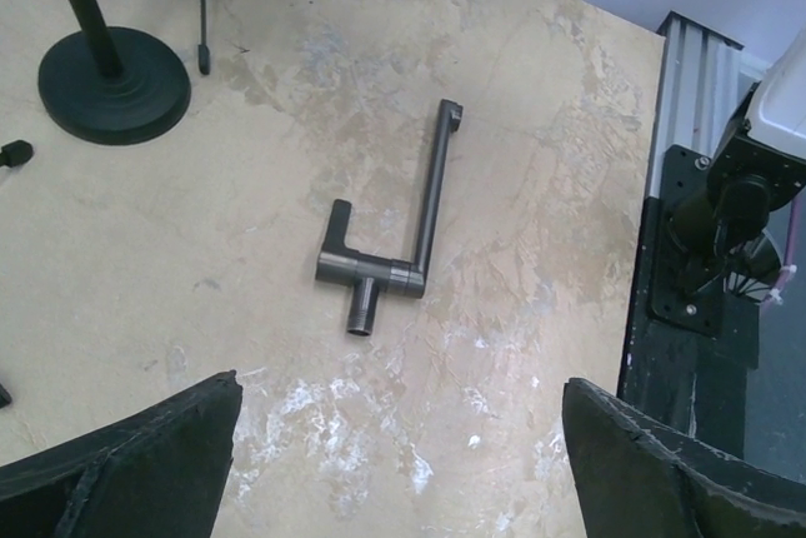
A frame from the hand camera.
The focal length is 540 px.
forward gap from the fingertips along the gripper's axis to the black tripod stand at pixel 15,154 (inches)	10.0
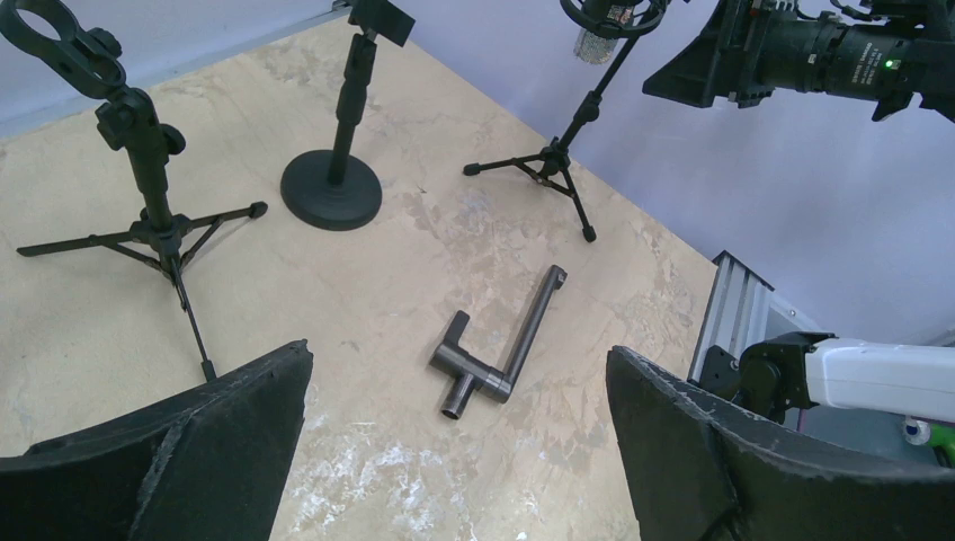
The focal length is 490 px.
forward gap from the fingertips along the gripper's axis to the microphone at pixel 591,42 (inches)	15.3
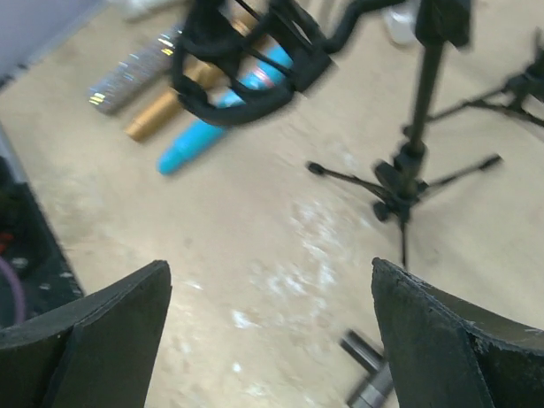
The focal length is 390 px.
forward gap from the fingertips along the gripper's axis to the black tripod stand at pixel 536,82 (inches)	8.9
